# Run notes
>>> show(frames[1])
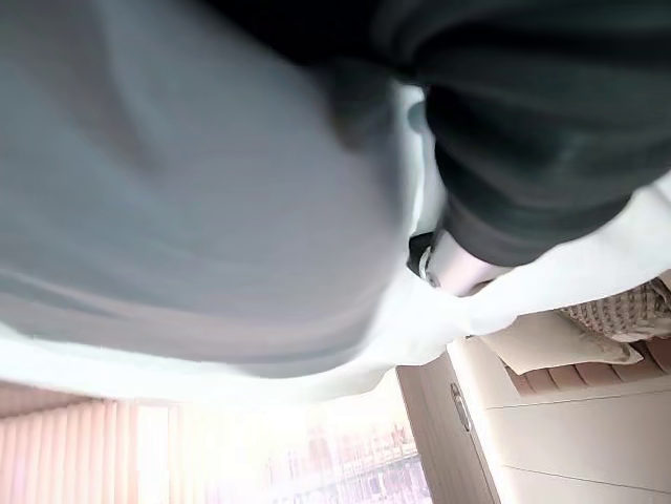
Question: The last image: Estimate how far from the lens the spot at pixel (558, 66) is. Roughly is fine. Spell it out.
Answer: Ten centimetres.

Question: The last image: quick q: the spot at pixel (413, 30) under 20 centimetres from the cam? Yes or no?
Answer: Yes.

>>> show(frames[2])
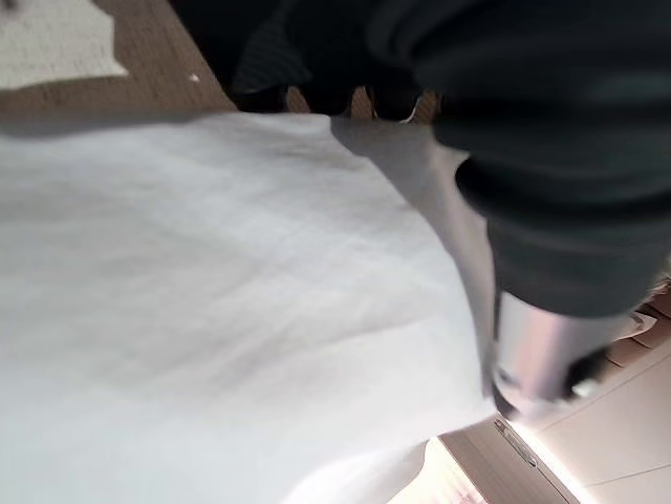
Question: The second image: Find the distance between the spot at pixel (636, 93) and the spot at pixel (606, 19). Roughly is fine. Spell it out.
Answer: Three centimetres.

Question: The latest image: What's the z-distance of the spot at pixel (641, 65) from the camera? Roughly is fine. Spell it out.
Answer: Ten centimetres.

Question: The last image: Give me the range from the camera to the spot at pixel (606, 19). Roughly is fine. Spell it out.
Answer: Ten centimetres.

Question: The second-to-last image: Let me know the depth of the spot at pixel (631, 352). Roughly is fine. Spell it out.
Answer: Ninety-six centimetres.

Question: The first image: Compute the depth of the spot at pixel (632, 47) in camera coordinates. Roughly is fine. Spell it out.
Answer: Nine centimetres.

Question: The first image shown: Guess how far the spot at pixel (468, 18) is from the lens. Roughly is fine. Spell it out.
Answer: Ten centimetres.

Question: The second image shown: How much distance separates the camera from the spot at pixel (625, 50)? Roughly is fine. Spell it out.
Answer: Ten centimetres.

